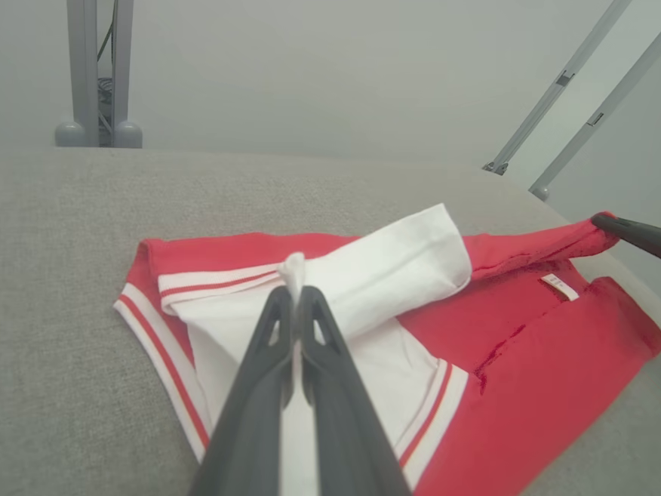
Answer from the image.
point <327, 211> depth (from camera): 31.9 centimeters
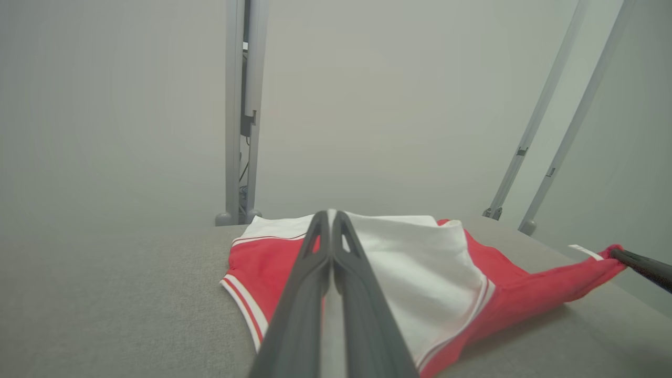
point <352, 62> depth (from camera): 62.9 centimeters
